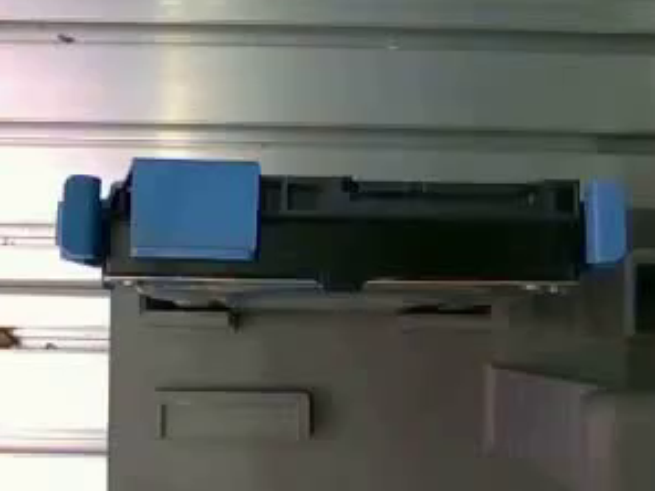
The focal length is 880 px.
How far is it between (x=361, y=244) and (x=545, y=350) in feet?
0.555

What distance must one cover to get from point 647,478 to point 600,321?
127mm

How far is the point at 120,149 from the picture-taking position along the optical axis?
0.342 metres

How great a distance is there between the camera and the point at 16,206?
13.33 inches

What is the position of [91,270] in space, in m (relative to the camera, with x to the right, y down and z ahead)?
(-0.092, 0.010, 0.338)

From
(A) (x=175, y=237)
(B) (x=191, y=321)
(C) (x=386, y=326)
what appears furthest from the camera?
(C) (x=386, y=326)

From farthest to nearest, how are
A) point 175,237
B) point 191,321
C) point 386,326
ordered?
point 386,326 → point 191,321 → point 175,237

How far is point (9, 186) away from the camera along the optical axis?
33.9cm

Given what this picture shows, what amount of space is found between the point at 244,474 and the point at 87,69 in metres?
0.168

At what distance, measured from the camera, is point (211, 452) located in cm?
32.3

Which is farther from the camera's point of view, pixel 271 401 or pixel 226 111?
pixel 226 111

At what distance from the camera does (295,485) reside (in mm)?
324

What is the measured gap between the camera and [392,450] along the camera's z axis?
327 millimetres

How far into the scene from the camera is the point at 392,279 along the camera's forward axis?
0.186 meters

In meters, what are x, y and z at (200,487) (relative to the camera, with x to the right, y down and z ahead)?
(-0.048, 0.091, 0.322)

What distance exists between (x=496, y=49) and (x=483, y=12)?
0.052 feet

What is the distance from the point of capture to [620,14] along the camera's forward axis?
0.354m

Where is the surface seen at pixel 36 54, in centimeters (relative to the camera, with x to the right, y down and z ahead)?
(-11.4, -7.5, 34.4)

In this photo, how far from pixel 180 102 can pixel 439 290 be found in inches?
6.86

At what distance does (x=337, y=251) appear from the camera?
0.610ft

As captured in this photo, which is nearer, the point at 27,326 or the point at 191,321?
the point at 191,321

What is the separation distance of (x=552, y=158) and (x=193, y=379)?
0.534ft

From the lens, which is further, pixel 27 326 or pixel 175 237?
pixel 27 326
